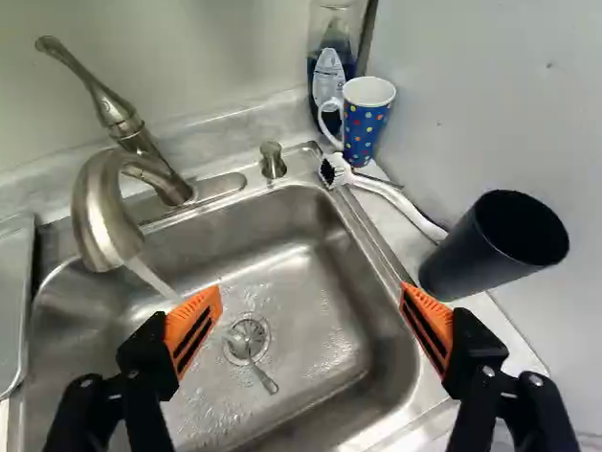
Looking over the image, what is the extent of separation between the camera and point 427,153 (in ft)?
1.203

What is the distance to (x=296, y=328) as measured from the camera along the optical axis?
51.7cm

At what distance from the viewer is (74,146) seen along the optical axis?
0.409 m

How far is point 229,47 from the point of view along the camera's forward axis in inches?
15.50

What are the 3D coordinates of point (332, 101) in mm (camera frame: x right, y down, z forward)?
(55, -212, 400)

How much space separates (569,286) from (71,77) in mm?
706

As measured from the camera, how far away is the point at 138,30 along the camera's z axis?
0.334m

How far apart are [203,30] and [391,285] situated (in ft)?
1.618

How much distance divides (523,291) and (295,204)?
0.401 meters

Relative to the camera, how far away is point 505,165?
26.1 centimetres

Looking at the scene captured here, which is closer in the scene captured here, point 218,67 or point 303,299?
point 218,67

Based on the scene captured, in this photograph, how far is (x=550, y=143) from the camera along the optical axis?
0.214 m

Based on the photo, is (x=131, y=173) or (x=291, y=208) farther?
(x=291, y=208)

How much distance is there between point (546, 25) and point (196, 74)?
0.457 m

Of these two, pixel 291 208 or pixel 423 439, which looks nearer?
pixel 423 439

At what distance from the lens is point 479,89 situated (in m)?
0.263

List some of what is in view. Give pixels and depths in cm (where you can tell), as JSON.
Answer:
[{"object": "blue dotted mug", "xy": [365, 121], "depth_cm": 38.7}, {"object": "soap bottle", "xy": [332, 64], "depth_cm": 39.3}, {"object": "faucet", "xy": [109, 214], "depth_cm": 20.6}, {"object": "white brush", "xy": [390, 197], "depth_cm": 42.3}, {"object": "sink", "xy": [308, 236], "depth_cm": 57.4}, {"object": "black cup", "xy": [494, 243]}]

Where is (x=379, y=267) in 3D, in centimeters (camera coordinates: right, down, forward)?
(13.0, 7.0, 37.0)
